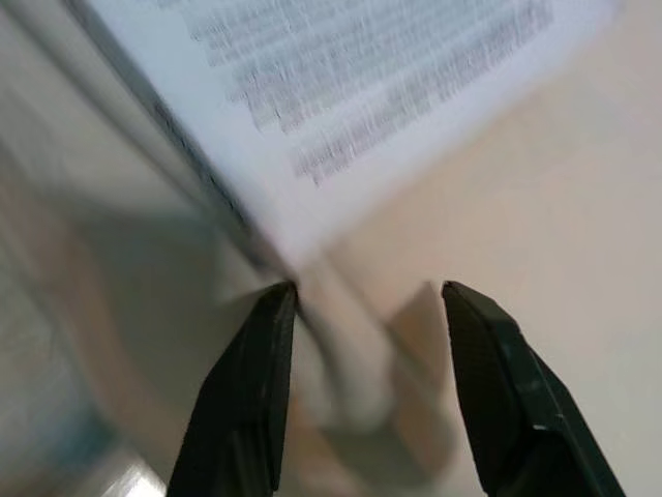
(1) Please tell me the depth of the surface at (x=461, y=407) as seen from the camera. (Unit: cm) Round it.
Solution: Roughly 9 cm.
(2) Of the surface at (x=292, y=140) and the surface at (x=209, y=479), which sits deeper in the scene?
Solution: The surface at (x=292, y=140).
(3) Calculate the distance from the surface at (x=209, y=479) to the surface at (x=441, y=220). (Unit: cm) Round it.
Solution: Roughly 8 cm.
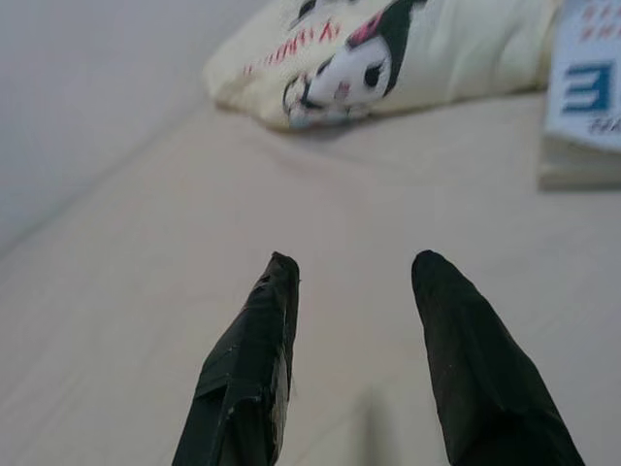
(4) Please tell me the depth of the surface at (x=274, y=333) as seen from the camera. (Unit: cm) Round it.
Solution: Roughly 7 cm.
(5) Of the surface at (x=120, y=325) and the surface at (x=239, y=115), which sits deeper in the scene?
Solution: The surface at (x=239, y=115).
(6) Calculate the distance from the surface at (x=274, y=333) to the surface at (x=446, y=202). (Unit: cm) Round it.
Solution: Roughly 26 cm.
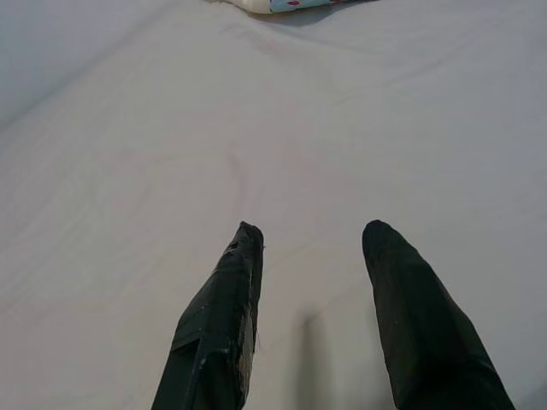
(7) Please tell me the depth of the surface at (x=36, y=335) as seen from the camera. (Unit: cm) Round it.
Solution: Roughly 29 cm.
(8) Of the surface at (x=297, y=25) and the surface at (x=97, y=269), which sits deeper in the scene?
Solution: The surface at (x=297, y=25).
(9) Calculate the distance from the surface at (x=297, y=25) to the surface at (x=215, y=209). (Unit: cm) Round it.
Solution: Roughly 28 cm.
